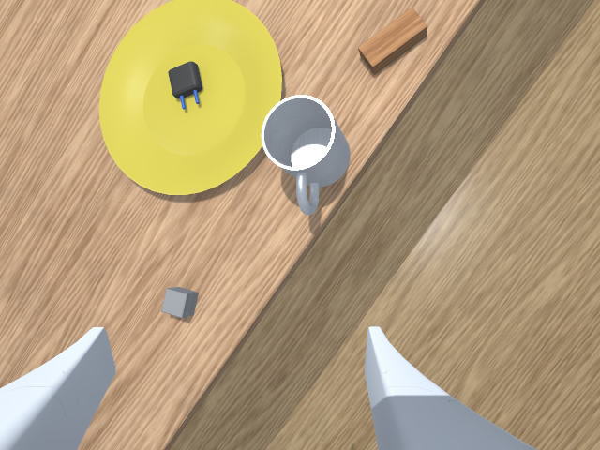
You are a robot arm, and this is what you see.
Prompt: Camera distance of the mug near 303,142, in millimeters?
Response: It's about 464 mm away.

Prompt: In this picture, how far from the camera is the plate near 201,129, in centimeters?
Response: I'd estimate 50.0 cm.

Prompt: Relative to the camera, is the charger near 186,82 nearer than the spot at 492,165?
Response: yep

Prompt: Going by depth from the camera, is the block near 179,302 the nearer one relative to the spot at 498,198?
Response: yep

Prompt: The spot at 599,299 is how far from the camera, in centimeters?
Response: It's 102.6 cm away.

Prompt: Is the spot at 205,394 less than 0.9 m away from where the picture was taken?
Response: yep

